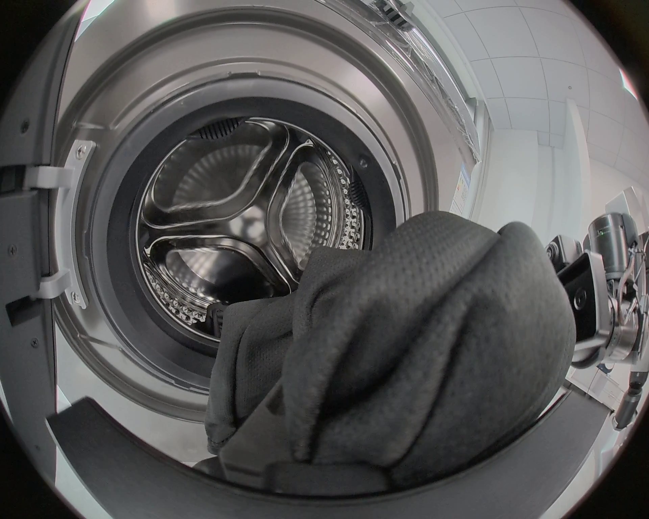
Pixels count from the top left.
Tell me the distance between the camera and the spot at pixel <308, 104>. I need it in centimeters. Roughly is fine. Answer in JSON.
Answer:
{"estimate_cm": 11}
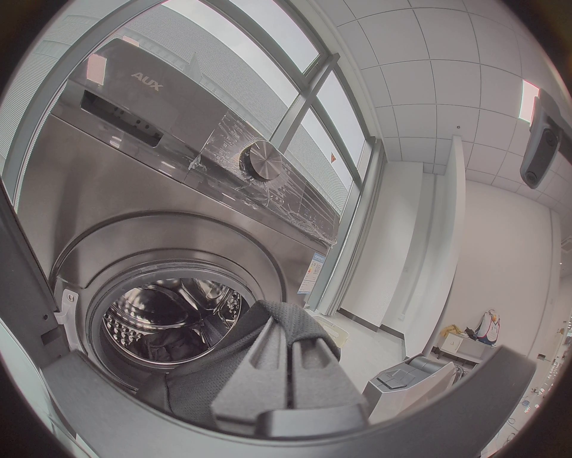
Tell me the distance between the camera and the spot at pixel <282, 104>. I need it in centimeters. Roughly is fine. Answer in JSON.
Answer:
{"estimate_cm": 106}
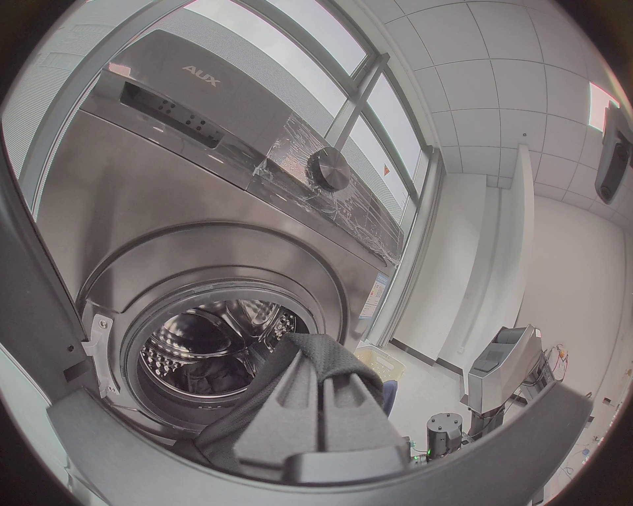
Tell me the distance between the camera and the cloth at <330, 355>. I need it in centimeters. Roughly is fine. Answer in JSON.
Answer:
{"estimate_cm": 7}
